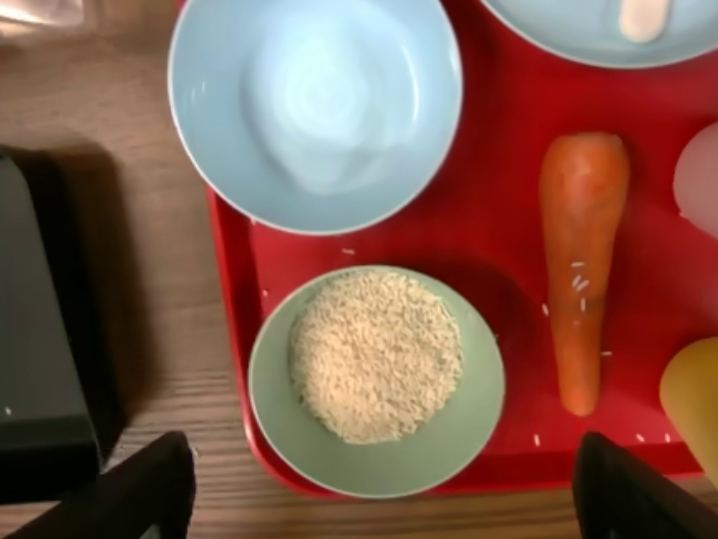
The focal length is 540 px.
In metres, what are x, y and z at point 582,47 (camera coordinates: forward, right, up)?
(0.242, 0.103, 0.103)

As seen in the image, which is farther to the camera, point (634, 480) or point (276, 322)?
point (276, 322)

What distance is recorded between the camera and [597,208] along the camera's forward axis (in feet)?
0.757

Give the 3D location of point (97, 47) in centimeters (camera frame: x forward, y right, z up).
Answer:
(26.9, -12.8, 10.9)

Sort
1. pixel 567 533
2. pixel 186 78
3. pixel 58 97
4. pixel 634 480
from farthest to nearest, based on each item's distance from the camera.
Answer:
pixel 567 533 > pixel 58 97 > pixel 186 78 > pixel 634 480

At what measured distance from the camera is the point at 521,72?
255 millimetres

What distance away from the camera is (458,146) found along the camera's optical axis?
26.6 cm

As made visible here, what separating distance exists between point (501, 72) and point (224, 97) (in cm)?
13.2

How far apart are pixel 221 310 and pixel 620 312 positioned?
216 mm

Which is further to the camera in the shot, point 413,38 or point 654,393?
point 654,393

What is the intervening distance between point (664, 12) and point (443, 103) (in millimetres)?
112

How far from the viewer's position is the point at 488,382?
26.1 cm

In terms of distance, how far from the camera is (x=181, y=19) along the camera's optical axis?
0.222 meters

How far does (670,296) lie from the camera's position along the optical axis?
277 mm

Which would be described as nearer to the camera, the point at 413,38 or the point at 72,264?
the point at 413,38

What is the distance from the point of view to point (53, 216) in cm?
26.7

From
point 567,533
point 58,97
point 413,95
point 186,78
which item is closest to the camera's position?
point 186,78

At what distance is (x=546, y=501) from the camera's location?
1.037 feet

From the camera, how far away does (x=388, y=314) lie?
0.284m

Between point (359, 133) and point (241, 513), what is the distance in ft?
0.779

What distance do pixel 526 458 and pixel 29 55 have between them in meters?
0.338

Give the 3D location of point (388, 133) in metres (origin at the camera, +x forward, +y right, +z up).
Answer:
(0.259, 0.015, 0.065)

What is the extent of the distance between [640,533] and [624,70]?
0.241 m
